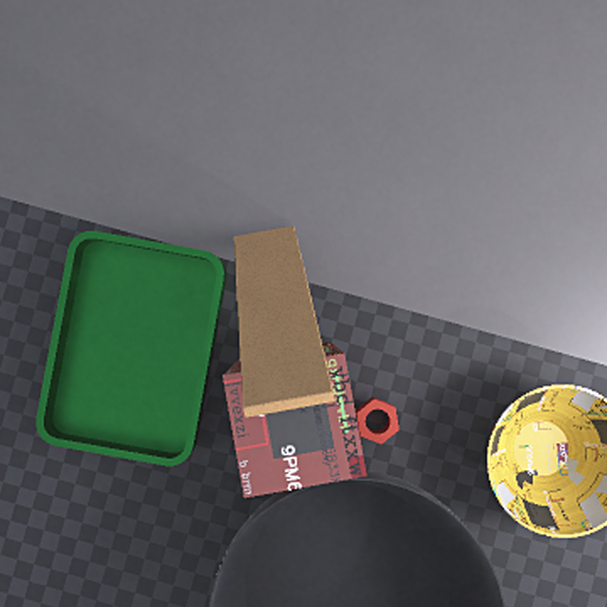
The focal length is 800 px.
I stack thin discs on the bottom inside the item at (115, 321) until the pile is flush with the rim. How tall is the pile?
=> 1.9 centimeters
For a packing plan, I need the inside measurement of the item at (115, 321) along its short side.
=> 9.2 centimeters
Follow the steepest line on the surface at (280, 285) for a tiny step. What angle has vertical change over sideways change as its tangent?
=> 61 deg
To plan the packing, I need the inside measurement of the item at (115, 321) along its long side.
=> 13.0 centimeters
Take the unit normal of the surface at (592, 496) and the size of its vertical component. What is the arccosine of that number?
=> 59 deg
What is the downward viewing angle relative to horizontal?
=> 89 deg
